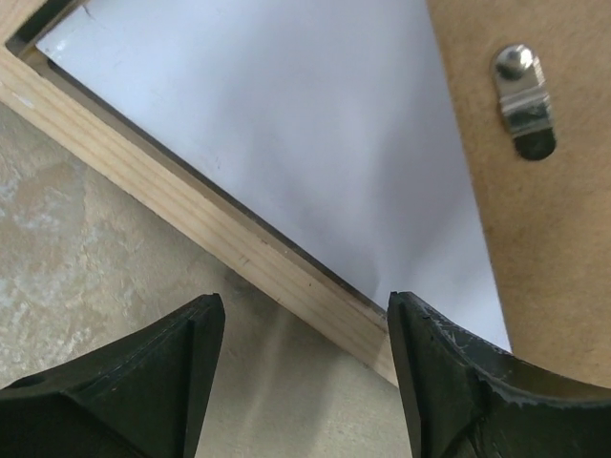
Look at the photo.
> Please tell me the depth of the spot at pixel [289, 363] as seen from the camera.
Its depth is about 165 mm.
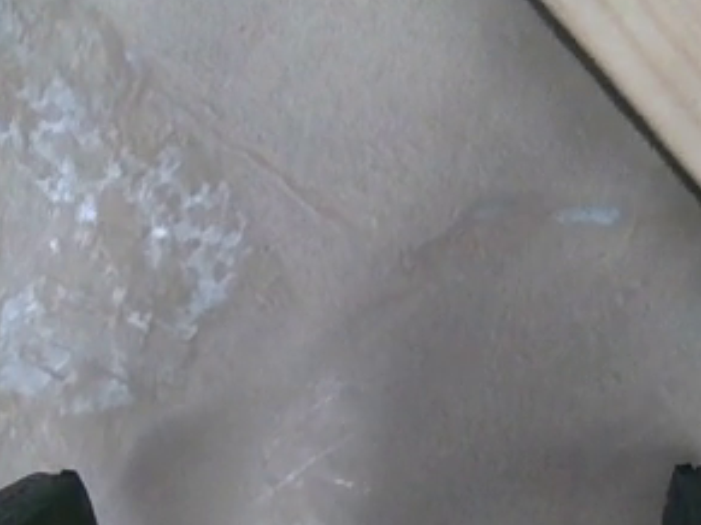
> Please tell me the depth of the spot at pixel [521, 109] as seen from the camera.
Its depth is about 144 mm.
